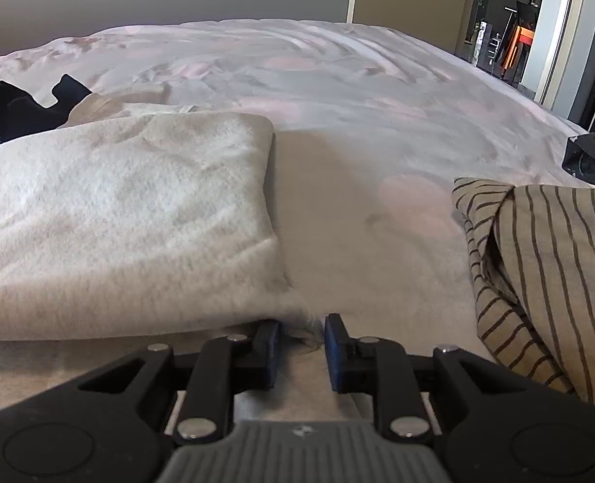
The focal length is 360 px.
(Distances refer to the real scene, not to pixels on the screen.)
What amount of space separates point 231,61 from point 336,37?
0.314 meters

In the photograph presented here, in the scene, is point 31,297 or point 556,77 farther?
point 556,77

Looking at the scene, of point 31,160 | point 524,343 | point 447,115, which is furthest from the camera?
point 447,115

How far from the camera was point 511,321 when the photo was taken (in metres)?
0.165

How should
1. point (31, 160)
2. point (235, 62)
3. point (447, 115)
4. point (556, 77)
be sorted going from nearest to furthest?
point (31, 160) → point (447, 115) → point (235, 62) → point (556, 77)

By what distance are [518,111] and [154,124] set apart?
0.534 m

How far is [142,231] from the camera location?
14.8 cm

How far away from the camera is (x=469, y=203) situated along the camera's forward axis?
0.731 ft

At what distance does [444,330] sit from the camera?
0.179m

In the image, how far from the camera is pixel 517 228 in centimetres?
18.1

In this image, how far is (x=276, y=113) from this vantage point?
0.349 metres

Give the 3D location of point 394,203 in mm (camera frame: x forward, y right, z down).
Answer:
(255, 70, -27)

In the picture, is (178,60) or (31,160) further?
(178,60)

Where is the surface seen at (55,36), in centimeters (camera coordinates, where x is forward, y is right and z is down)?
(122.9, -114.6, -96.4)

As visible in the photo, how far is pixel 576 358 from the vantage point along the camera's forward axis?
0.120m

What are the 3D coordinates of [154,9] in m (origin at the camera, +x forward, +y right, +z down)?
(1.319, -0.655, -1.054)

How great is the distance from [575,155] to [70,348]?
327mm

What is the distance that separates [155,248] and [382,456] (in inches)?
4.76

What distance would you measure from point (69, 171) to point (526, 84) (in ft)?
10.546

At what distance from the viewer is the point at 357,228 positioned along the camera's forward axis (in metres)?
0.232

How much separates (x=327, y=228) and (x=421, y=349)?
0.097 m

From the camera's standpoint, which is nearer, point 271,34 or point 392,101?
point 392,101

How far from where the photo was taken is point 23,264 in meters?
0.138
